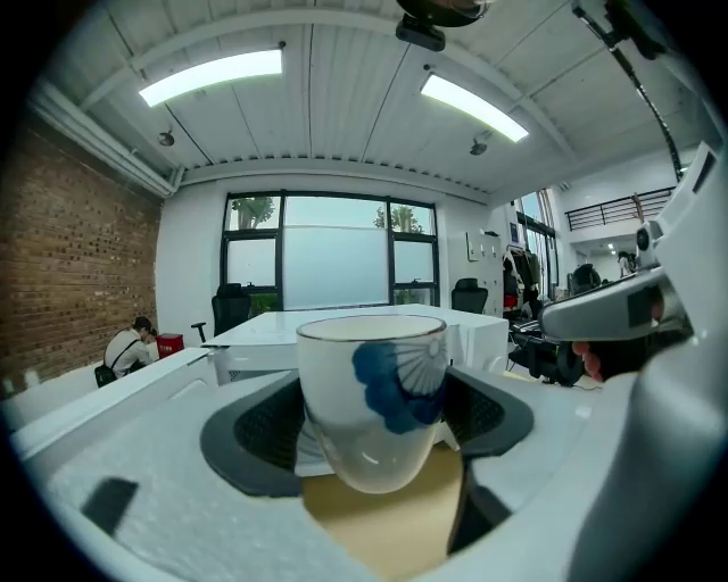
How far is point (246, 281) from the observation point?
2.241 meters

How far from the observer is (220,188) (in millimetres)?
1921

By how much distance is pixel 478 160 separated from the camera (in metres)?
1.921

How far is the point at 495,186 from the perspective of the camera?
250.4cm

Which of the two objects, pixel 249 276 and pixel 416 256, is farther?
pixel 416 256

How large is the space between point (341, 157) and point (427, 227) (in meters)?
1.812

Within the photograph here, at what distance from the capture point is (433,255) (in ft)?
9.478

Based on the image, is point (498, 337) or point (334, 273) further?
point (334, 273)

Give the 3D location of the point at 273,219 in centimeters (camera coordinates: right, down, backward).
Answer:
(-137.9, -106.1, -229.7)

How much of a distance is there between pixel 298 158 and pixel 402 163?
150.0 cm

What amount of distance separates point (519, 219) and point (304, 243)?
5.121m

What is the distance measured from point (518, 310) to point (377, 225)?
3460 millimetres

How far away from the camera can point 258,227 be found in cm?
225.1

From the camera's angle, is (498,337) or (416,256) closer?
(498,337)

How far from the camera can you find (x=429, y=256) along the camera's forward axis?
2.879 meters

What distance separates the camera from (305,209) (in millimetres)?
2402

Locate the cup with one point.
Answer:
[374, 392]

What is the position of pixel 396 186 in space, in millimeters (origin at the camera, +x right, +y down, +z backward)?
(499, -1668, -2497)
